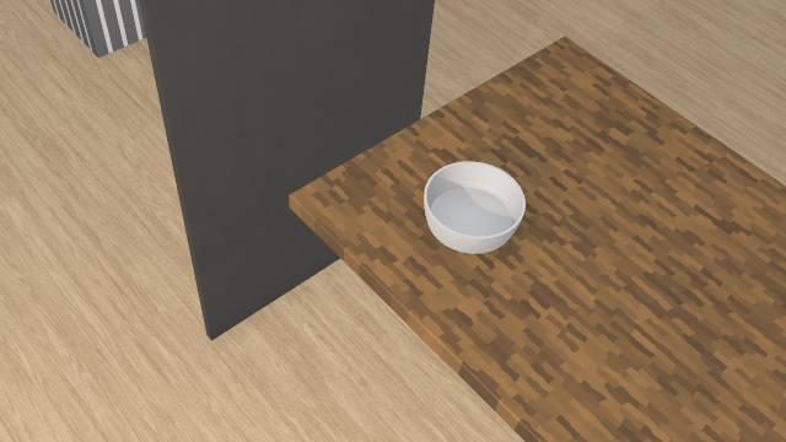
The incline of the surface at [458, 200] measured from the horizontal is 0 degrees.
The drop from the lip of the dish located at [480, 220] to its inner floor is 41 millimetres.
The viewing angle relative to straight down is 40 degrees.
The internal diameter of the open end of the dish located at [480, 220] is 130 millimetres.
